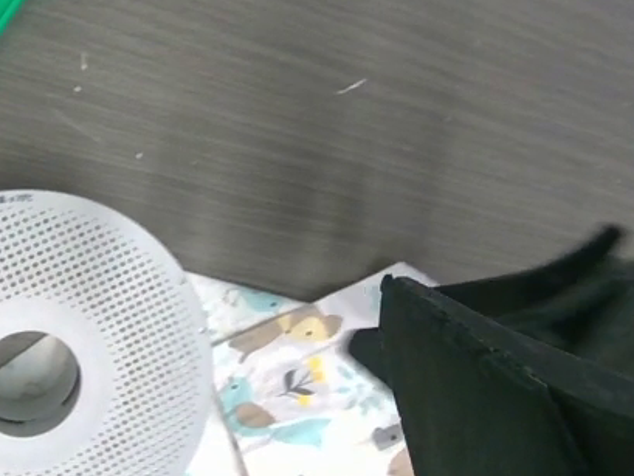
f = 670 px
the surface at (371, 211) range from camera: 0.492 metres.
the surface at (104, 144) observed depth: 0.399 metres.
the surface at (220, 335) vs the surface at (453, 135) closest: The surface at (220, 335).
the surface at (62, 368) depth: 0.350 metres.
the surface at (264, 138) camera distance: 0.449 metres.
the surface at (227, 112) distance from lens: 0.435 metres.
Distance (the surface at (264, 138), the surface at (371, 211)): 0.097 metres.
